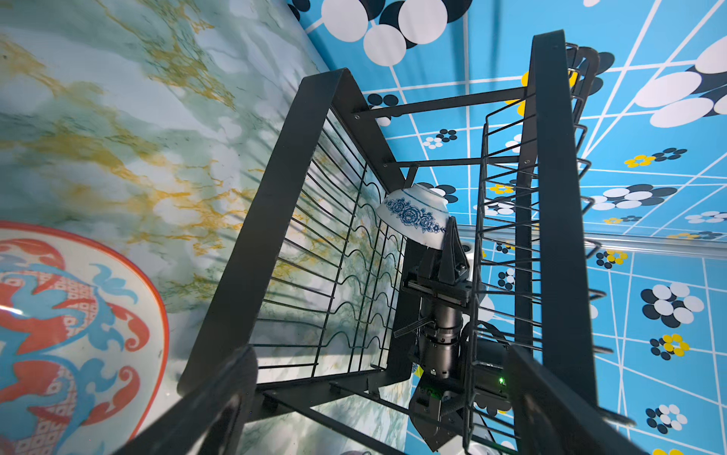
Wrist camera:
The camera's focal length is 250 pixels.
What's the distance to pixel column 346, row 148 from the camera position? Approximately 0.393 metres.
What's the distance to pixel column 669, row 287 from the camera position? Approximately 0.660 metres.
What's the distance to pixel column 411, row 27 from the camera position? Approximately 0.299 metres.
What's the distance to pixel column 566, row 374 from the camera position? Approximately 0.105 metres.
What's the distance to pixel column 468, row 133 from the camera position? Approximately 0.445 metres.
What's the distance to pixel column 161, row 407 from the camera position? Approximately 0.182 metres.
